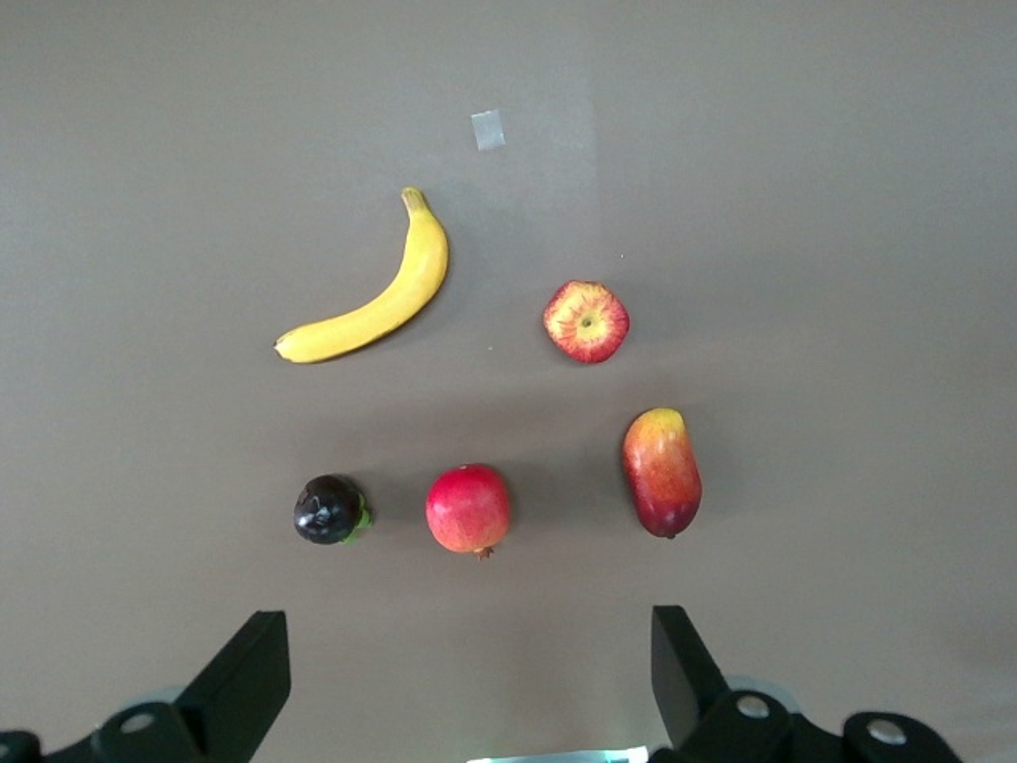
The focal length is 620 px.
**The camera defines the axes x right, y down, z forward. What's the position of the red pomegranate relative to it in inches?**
(-1.5, 4.2, 21.3)

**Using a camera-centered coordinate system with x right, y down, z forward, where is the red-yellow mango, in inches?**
(5.2, 3.0, 21.5)

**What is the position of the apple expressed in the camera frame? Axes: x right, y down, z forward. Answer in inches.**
(2.3, -2.2, 20.0)

